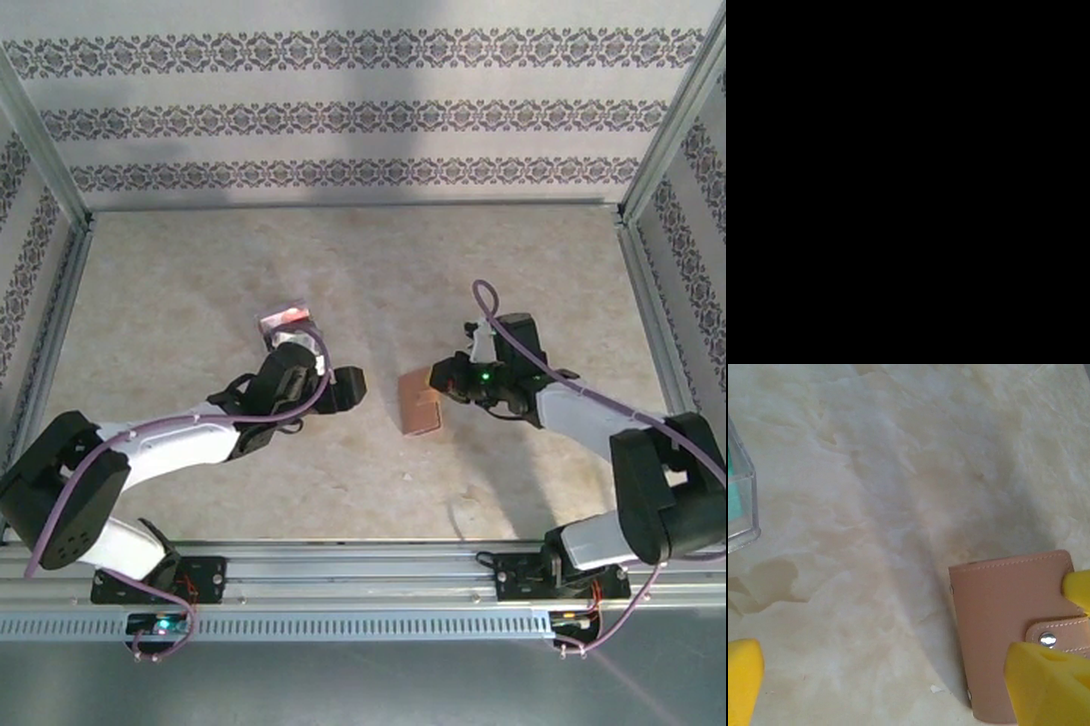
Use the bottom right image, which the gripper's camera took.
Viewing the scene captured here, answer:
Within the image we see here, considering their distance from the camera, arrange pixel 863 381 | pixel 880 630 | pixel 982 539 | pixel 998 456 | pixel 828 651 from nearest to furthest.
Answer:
pixel 828 651 < pixel 880 630 < pixel 863 381 < pixel 982 539 < pixel 998 456

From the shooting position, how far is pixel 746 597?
0.146 metres

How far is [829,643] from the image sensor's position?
6.51 inches

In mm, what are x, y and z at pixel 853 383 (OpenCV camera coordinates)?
(-44, -127, 230)

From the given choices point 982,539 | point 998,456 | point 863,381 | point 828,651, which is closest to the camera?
point 828,651

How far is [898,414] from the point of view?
0.819ft

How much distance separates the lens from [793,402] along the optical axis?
7.60 inches

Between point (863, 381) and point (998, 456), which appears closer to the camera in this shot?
point (863, 381)

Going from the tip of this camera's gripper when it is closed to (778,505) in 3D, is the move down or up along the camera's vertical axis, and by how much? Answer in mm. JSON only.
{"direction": "up", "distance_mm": 58}

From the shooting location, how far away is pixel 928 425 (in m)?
0.269

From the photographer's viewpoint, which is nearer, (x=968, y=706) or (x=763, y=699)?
(x=763, y=699)

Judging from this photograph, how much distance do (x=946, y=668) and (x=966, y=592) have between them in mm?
57

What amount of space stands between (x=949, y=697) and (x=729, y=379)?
24.9 centimetres

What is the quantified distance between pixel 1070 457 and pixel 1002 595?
32.2cm

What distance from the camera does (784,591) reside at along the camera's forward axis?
158mm

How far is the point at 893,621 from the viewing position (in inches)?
7.63

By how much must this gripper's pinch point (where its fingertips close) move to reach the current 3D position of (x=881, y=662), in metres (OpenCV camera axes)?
(-0.009, 0.038, 0.088)

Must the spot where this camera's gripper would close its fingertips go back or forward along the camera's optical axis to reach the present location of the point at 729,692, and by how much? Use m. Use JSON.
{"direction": "back", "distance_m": 0.022}

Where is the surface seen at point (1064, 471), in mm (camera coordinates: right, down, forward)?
(203, -96, 406)

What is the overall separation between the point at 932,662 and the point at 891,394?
0.216 m

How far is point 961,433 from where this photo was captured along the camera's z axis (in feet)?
0.967

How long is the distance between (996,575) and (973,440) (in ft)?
0.537

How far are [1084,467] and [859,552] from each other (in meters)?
0.398

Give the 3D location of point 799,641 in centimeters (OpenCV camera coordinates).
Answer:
(-6.0, 5.3, 15.6)

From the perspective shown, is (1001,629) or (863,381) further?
(863,381)

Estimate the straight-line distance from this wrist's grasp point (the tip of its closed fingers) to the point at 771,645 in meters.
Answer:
0.085

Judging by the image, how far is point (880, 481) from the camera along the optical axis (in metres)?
0.219
